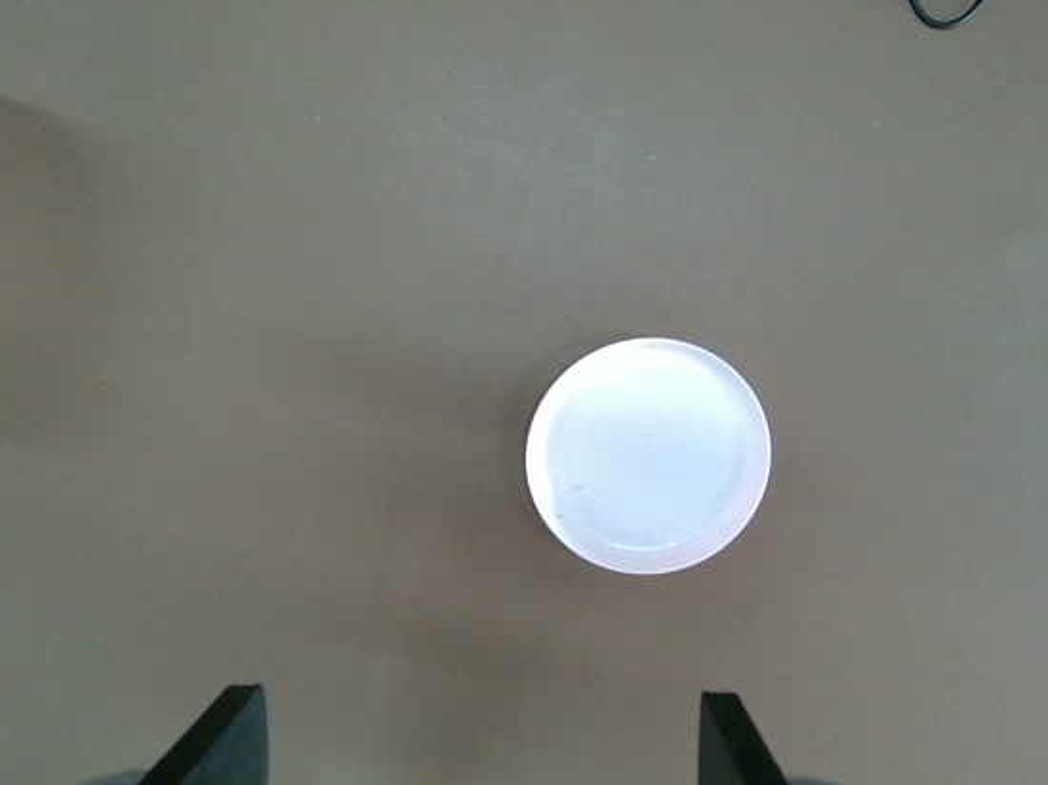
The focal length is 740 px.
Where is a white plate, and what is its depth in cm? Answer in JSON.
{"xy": [650, 437], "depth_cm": 57.3}
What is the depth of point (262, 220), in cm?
54.5
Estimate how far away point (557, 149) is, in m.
0.529
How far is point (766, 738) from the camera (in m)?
0.638
